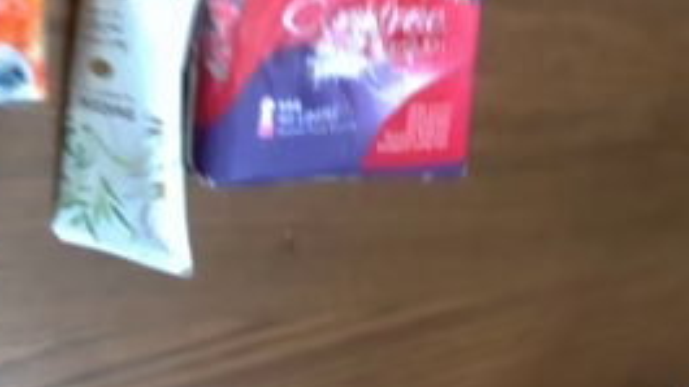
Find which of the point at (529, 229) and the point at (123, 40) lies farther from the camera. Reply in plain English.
The point at (529, 229) is the farther one.
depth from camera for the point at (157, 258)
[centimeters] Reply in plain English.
It's about 35.2 centimetres away.
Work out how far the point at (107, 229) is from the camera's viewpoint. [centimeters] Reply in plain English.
Its depth is about 35.7 centimetres.
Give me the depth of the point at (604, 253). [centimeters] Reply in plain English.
Approximately 55.0 centimetres.
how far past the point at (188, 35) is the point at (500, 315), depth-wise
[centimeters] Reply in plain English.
It's 20.0 centimetres farther away.
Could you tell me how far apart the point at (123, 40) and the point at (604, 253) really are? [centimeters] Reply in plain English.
Roughly 34.8 centimetres.
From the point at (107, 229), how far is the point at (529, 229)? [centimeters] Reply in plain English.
26.1 centimetres or so.
